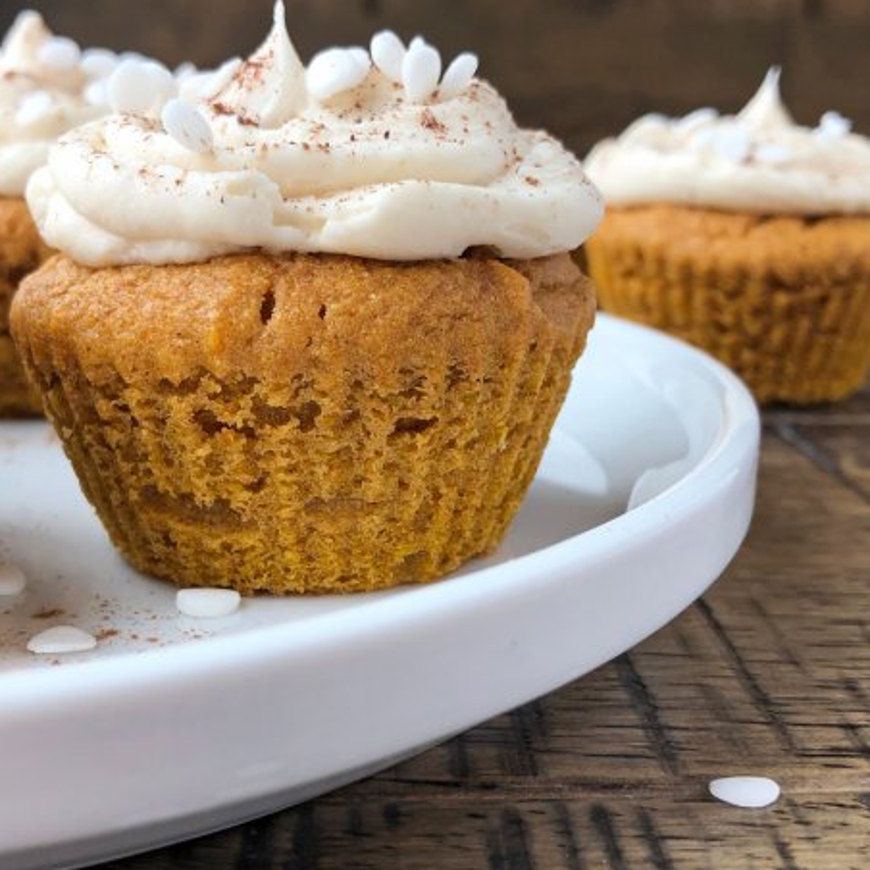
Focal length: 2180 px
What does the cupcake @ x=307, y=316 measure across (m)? I'd say 0.070 metres.
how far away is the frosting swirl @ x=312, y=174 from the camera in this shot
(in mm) Maybe 257 millimetres.
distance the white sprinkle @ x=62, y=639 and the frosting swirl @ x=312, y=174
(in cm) Close to 6.1 centimetres.
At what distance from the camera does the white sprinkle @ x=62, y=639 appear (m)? Approximately 0.250 metres.
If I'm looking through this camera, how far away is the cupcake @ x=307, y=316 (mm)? 254 millimetres or so.
